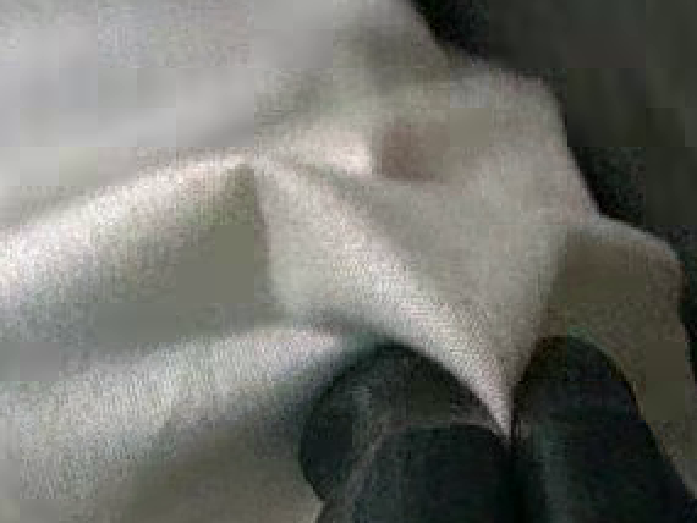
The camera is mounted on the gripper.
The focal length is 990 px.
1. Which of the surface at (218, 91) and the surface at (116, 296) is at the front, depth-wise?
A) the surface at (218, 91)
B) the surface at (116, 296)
B
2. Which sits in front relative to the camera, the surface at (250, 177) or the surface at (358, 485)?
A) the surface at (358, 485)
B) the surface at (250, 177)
A
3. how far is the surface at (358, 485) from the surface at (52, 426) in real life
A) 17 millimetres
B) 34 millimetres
B
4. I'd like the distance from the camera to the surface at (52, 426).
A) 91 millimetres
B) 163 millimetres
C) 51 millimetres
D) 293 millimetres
A
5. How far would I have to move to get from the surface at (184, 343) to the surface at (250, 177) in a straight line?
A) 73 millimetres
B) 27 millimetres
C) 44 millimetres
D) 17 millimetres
D
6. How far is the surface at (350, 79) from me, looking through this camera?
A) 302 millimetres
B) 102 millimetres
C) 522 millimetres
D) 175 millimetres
D
